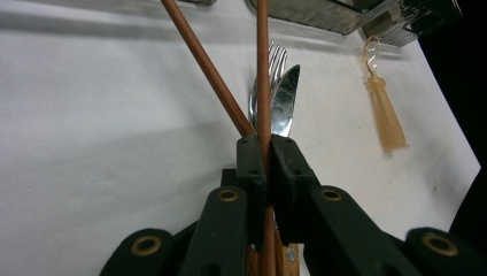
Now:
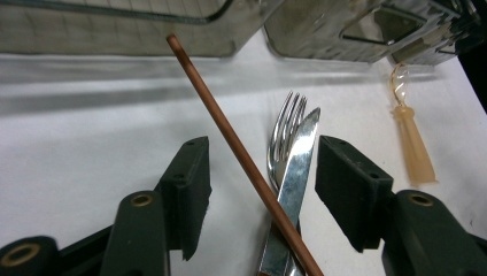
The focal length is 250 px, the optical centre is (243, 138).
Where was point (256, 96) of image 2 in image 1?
[236, 49]
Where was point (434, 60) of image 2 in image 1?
[400, 40]
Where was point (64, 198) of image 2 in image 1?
[20, 126]
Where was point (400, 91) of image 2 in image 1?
[372, 63]
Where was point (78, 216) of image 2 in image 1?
[39, 148]
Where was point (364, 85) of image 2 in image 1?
[339, 55]
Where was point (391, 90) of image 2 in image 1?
[363, 62]
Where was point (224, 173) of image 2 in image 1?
[205, 119]
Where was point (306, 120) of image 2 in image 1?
[286, 75]
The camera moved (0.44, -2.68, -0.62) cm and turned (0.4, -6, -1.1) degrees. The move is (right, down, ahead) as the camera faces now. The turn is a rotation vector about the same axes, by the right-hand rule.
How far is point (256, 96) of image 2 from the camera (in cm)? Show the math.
Same point in image 1: (236, 49)
Lens distortion: small
Corrected for the turn = (236, 49) rotated by (-0.4, 6, 1.1) degrees = (264, 51)
Parallax in y = 51 - 96 = -45 px
Pixels from centre = 51 - 138 = -87 px
Depth = (focal length * move down - pixels from centre * move ahead) / parallax = (250 * (-2.68) - (-87) * (-0.62)) / (-45) = (-670 - 53.94) / (-45) = -723.94 / (-45) = 16.1 cm
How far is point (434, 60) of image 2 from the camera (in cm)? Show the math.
Same point in image 1: (400, 40)
Lens distortion: small
Corrected for the turn = (400, 40) rotated by (-0.4, 6, 1.1) degrees = (441, 38)
Parallax in y = 38 - 60 = -22 px
Pixels from centre = 38 - 138 = -100 px
Depth = (focal length * move down - pixels from centre * move ahead) / parallax = (250 * (-2.68) - (-100) * (-0.62)) / (-22) = (-670 - 62) / (-22) = -732 / (-22) = 33.3 cm
